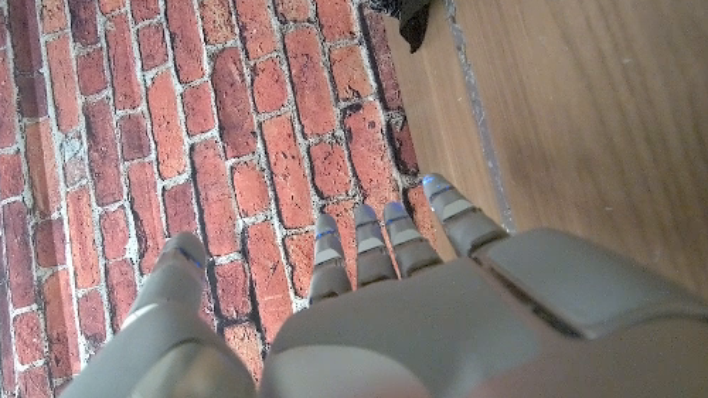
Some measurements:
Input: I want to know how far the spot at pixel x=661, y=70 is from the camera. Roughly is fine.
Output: 4 in
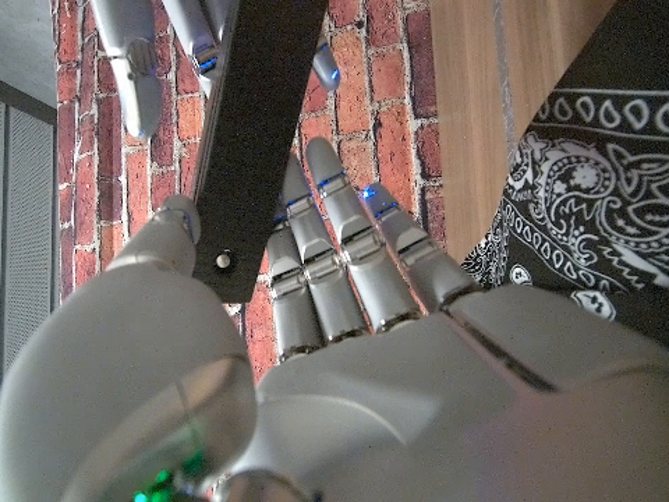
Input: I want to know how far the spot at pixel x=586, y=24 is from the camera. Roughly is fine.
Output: 8 in
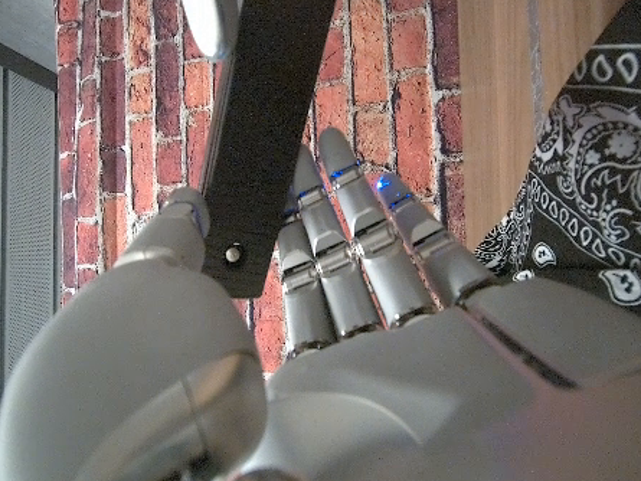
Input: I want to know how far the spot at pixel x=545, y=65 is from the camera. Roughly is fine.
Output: 11 in
